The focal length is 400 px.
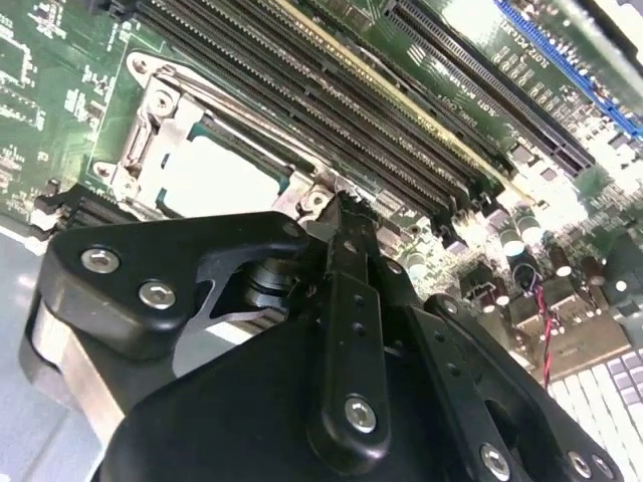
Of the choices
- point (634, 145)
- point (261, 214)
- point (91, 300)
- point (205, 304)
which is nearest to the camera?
point (91, 300)

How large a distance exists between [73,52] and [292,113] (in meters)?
0.08

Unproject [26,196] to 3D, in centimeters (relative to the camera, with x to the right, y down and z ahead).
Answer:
(-14.2, -2.1, 19.1)

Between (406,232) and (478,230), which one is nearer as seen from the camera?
(478,230)

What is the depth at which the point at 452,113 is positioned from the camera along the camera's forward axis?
140 mm

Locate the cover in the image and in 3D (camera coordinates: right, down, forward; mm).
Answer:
[166, 114], at (-57, -46, 147)

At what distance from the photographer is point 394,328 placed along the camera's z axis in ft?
0.33

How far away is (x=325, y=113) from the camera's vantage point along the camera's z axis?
0.14 metres

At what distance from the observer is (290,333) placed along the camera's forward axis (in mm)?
81

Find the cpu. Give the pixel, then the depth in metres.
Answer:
(216, 171), 0.158 metres

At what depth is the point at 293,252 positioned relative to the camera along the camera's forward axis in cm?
11.0

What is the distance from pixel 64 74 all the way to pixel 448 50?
0.14 m

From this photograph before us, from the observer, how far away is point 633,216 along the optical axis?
0.518 ft

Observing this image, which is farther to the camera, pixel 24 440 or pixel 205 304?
pixel 24 440

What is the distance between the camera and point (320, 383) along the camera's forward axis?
66 mm

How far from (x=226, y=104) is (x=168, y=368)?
104 millimetres

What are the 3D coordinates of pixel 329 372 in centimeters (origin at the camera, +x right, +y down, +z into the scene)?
(0.2, 2.3, 6.7)

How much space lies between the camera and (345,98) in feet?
0.46

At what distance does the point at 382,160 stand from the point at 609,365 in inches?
4.88
